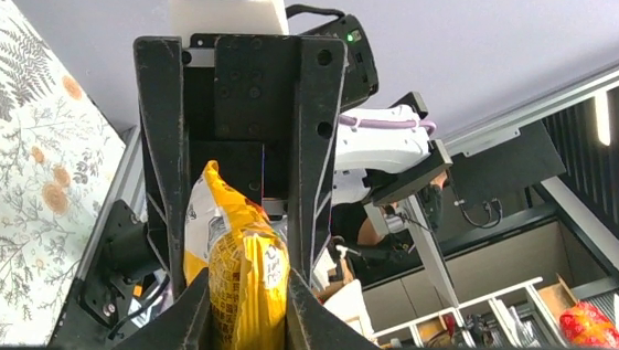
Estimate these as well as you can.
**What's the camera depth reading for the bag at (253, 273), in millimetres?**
Close to 105 millimeters.

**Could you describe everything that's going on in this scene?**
A black gripper is holding a shiny yellow and orange packet in the foreground. To the left is a pale surface printed with leaves and flowers, and to the right are a white and black robot arm, metal framing and some shelving or trays. A red package sits near the lower right corner.

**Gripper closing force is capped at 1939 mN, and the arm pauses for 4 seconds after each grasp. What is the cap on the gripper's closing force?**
The closing force is capped at 1939 mN.

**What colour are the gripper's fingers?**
The gripper's fingers are black.

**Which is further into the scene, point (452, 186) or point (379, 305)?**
Point (379, 305) is more distant.

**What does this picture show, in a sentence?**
It shows a close-up view from a robot's gripper holding a crinkly packet, with a workspace and other equipment behind it.

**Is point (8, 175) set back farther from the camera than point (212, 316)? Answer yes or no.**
yes

